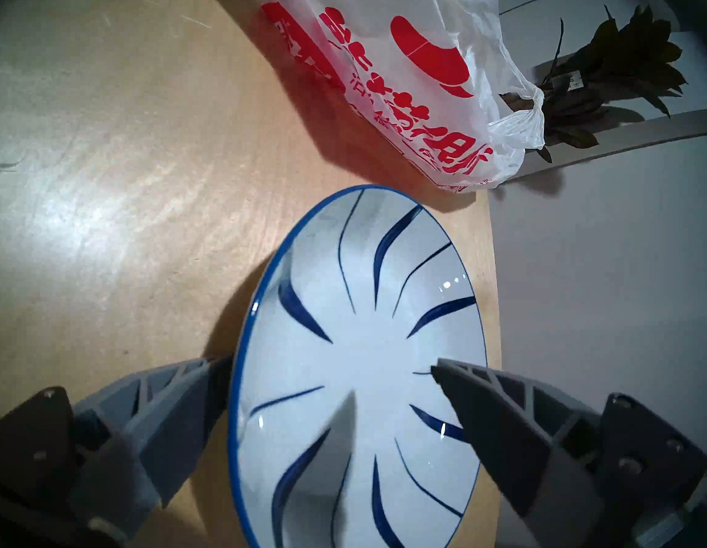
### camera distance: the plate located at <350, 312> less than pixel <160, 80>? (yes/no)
No

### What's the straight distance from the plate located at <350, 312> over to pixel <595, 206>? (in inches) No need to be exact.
About 62 in

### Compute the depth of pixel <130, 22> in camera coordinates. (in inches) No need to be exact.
About 4 in

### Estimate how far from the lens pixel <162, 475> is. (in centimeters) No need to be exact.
About 6 cm

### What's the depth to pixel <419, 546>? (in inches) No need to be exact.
About 6 in

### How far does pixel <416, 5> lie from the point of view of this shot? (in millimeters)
About 122 mm

